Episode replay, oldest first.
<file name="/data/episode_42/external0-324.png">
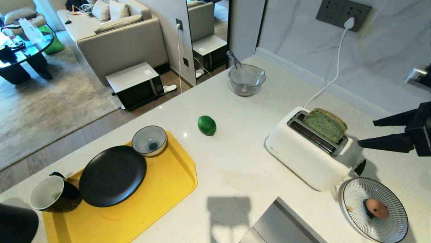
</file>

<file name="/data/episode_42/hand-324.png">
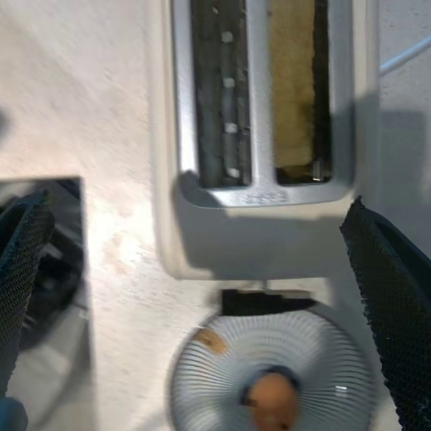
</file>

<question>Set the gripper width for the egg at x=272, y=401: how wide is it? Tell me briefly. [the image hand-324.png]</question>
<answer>Approximately 0.049 m.</answer>
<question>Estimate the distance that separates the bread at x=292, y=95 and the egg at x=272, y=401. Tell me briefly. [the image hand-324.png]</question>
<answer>That's roughly 0.267 m.</answer>
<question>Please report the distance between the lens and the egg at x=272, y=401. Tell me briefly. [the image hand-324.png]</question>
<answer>0.366 m or so.</answer>
